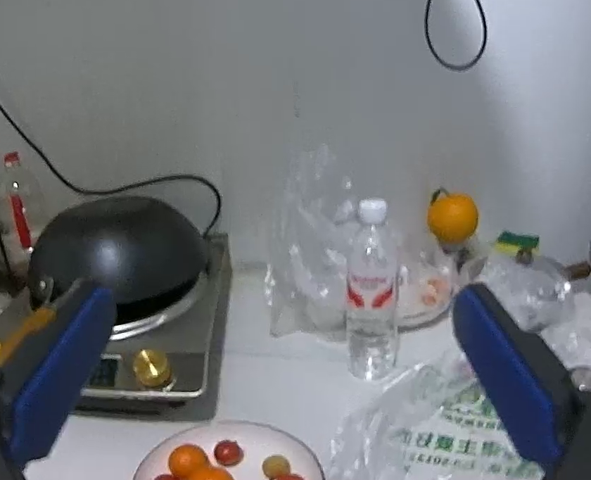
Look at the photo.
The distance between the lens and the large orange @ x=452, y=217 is 0.726 meters.
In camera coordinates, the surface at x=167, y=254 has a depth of 0.605 meters.
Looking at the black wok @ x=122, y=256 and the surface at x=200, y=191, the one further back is the surface at x=200, y=191.
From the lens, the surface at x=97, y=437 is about 0.434 meters away.
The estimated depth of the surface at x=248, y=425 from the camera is 0.427 meters.
